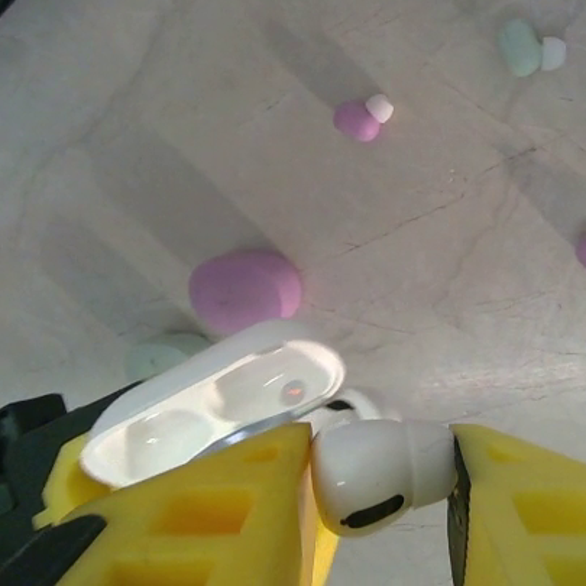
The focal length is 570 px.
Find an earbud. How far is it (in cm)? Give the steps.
Position in the image: (376, 469)
Edge pixels: (380, 420), (387, 524)
Apparent size = √((387 − 380)² + (524 − 420)²) = 104 px
Physical size ≈ 1.4 cm
Depth = focal length × physical size ÷ apparent size = 570 × 1.4 ÷ 104 = 7.7 cm
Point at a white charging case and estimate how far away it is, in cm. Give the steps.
Position in the image: (271, 369)
Edge pixels: (84, 448), (331, 350)
Apparent size = √((331 − 84)² + (448 − 350)²) = 266 px
Physical size ≈ 5.6 cm
Depth = focal length × physical size ÷ apparent size = 570 × 5.6 ÷ 266 = 12.0 cm
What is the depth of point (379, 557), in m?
0.330
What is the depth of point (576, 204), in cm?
23.3
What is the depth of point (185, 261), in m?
0.330
